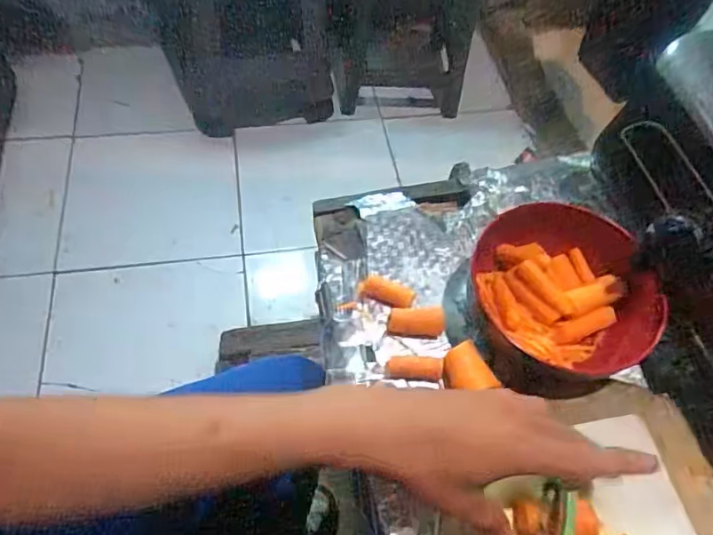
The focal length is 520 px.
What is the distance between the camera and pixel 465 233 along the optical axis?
1.591 ft

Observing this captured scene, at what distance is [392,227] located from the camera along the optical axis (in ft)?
1.591

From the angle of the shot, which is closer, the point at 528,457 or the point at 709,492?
the point at 528,457

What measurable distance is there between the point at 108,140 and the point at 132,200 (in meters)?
0.192

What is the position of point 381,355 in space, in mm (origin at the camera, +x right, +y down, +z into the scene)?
(20, 72, 425)

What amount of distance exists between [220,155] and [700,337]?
125.4 cm

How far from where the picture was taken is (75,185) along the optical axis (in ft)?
4.990

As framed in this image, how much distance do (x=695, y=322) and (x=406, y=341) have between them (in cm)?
21.5

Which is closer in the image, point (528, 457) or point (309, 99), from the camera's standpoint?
point (528, 457)

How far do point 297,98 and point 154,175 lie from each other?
1.565ft

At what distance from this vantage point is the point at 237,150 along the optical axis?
1398 mm

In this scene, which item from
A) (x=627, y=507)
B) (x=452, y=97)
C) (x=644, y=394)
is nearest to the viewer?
(x=627, y=507)

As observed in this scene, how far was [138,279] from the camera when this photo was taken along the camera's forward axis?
3.736 ft

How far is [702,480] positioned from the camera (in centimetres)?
37.6

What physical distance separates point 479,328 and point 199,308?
798 mm

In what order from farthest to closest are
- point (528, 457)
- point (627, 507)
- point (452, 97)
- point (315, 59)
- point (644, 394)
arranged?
point (452, 97), point (315, 59), point (644, 394), point (627, 507), point (528, 457)

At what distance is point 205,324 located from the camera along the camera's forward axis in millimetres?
1092

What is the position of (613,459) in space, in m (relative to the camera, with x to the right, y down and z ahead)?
(0.142, 0.106, 0.289)

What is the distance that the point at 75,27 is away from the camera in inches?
56.91

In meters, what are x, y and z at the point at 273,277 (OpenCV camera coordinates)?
(-0.196, 0.024, 1.217)

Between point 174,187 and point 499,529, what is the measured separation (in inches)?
55.84

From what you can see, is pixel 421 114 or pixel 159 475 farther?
pixel 421 114

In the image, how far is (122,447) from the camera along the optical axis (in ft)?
0.943
